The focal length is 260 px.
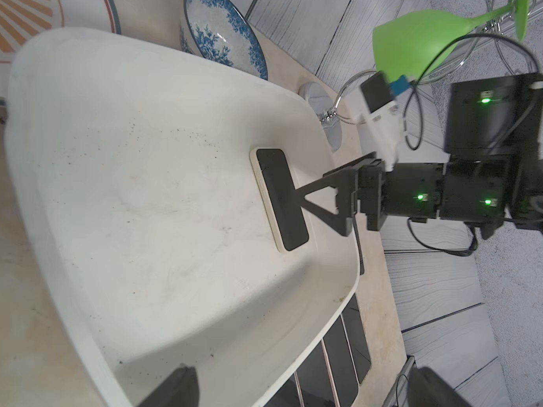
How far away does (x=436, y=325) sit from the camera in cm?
67.0

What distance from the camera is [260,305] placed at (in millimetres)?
326

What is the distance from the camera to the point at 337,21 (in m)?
0.54

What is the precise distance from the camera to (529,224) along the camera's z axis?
20.4 centimetres

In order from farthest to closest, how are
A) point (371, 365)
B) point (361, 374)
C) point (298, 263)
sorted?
point (371, 365) > point (361, 374) > point (298, 263)

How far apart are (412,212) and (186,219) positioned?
23.5 centimetres

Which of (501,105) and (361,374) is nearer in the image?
(501,105)

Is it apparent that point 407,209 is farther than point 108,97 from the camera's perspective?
Yes

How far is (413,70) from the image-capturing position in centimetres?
36.0

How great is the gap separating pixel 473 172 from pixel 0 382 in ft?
1.22

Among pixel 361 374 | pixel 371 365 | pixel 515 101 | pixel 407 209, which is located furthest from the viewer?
pixel 371 365

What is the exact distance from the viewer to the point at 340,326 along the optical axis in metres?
0.45

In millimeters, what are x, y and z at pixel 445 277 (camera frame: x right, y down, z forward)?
(475, 189, 663)

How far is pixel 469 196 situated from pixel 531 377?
68.1 cm

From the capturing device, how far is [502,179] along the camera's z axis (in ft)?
0.70

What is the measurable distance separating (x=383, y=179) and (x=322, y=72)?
474mm

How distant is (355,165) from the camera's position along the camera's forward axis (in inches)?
10.41

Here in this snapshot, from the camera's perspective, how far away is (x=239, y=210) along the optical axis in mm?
343

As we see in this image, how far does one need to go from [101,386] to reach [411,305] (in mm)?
774

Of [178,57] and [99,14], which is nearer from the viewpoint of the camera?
[178,57]

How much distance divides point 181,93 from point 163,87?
21 millimetres

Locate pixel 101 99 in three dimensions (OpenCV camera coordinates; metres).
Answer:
(-0.131, -0.074, 0.225)

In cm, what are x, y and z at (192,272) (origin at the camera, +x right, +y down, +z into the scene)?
(-7.8, 6.8, 27.2)
